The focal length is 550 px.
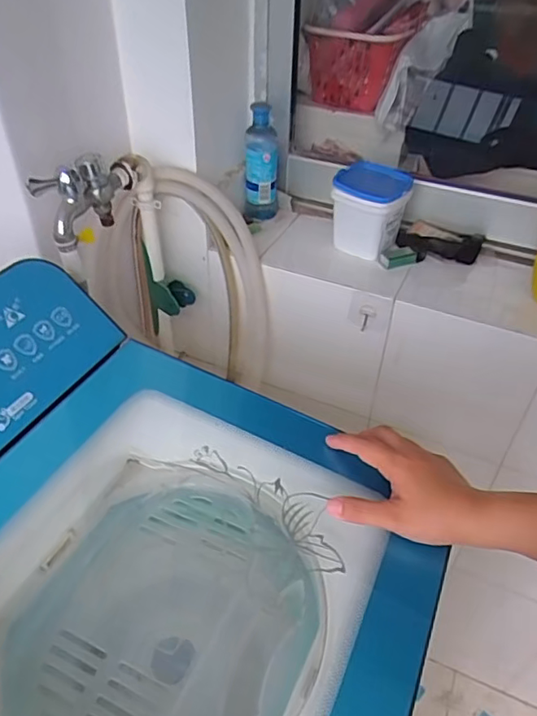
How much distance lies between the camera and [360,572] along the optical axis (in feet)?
1.509

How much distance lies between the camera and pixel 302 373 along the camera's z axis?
2.827 feet

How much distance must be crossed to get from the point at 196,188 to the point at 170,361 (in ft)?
0.880

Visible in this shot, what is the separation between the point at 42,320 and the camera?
0.554 m

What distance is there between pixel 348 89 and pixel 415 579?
72.0 cm

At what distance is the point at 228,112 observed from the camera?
0.880 meters

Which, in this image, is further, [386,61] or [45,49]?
[386,61]

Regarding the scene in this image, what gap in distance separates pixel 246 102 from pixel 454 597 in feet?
3.227

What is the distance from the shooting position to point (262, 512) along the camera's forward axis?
524 mm

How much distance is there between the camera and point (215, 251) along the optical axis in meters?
0.782

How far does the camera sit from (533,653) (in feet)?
3.550

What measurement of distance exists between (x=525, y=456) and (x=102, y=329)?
0.599m

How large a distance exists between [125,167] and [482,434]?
0.605 m

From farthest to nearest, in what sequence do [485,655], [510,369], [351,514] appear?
[485,655], [510,369], [351,514]

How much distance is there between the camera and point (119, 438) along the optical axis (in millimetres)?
562

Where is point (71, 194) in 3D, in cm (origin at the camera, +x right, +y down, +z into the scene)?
(-21.9, -18.1, 60.9)

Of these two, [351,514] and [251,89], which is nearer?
[351,514]

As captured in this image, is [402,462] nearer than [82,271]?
Yes

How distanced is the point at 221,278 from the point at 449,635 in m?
0.874

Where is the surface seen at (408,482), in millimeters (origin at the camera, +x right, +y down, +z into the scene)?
(116, 103, 452)

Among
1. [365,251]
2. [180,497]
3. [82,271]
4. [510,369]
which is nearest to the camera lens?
[180,497]

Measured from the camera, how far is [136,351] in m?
0.594

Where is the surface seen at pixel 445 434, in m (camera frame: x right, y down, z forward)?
(0.265, 0.114, 0.822)
